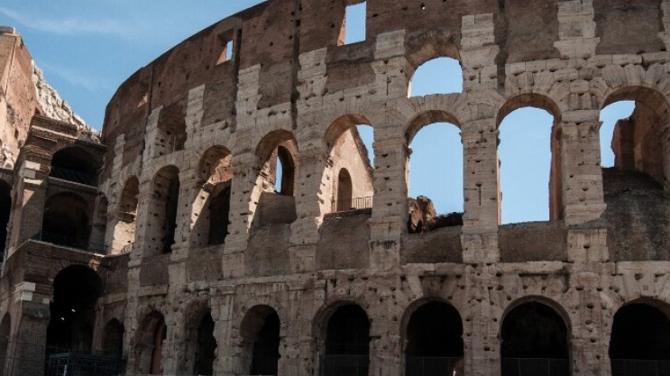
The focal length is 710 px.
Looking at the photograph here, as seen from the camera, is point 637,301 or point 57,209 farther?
point 57,209

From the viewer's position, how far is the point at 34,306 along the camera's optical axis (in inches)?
885

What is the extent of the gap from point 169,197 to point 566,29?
14.3 m

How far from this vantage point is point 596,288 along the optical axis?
643 inches

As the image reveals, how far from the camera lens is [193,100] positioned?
23.5 metres

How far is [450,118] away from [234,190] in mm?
6651

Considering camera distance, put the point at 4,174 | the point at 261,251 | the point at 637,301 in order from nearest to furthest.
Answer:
1. the point at 637,301
2. the point at 261,251
3. the point at 4,174

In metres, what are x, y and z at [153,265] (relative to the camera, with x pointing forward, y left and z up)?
(22.41, 5.84, -2.49)

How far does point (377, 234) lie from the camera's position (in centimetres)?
1822

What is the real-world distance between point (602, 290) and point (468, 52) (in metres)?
6.96

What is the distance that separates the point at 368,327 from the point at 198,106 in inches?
358

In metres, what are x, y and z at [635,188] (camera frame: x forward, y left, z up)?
(19.35, -7.83, -0.02)

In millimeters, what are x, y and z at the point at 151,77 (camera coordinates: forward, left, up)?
(26186, 6825, 4132)

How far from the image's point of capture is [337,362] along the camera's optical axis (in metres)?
19.1

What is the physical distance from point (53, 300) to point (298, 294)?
12.5m

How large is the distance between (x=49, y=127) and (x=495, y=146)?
18.2 meters

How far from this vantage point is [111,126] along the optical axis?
2859 cm

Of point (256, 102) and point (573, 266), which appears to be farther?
point (256, 102)

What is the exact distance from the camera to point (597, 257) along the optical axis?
1652cm

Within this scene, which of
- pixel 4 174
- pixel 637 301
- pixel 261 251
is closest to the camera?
pixel 637 301

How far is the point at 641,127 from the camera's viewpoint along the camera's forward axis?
21.2 meters

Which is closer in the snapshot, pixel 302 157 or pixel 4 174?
pixel 302 157

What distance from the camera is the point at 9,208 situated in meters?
34.1
